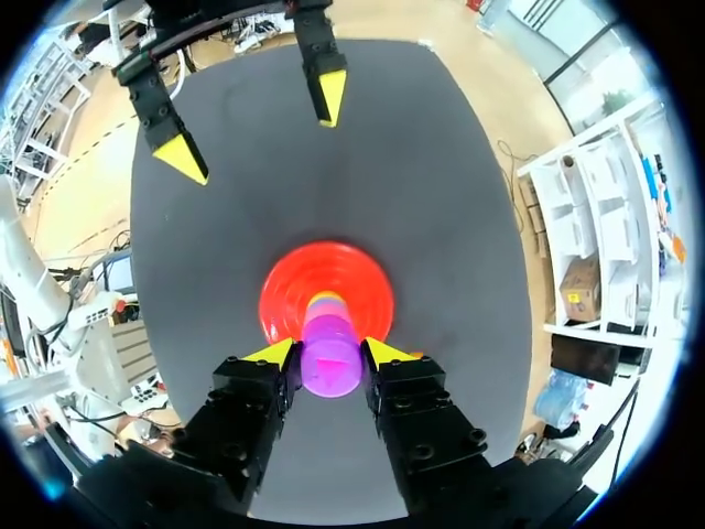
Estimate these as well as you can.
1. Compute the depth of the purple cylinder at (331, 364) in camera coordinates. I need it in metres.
Roughly 0.092 metres from the viewpoint.
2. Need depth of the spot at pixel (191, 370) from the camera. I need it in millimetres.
Roughly 275 millimetres from the viewpoint.
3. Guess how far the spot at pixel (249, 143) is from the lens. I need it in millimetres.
The depth is 302 millimetres.
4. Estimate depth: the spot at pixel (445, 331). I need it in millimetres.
About 314 millimetres.
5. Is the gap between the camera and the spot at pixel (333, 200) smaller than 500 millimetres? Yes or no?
yes
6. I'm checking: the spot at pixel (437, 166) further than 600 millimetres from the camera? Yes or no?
no
